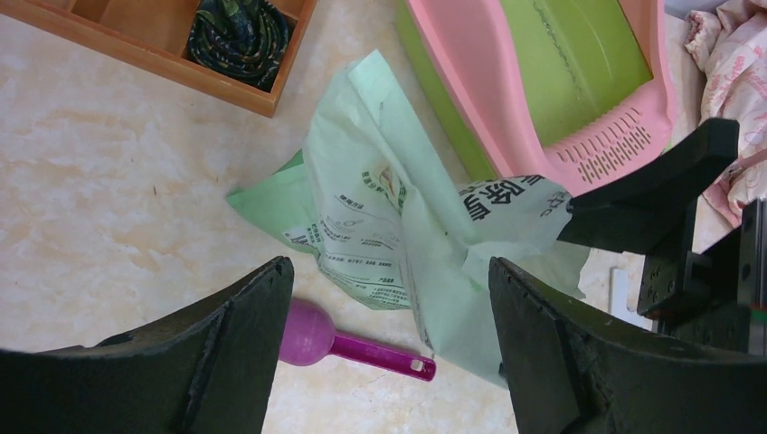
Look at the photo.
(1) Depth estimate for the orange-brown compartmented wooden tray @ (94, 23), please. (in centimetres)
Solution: About 32.1 cm
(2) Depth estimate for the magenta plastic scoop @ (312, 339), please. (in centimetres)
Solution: About 36.2 cm
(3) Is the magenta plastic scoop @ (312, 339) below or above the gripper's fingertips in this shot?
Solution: Below
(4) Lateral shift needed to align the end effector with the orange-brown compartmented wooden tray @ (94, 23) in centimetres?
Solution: 24.6 cm to the left
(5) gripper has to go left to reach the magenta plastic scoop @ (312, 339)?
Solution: Yes
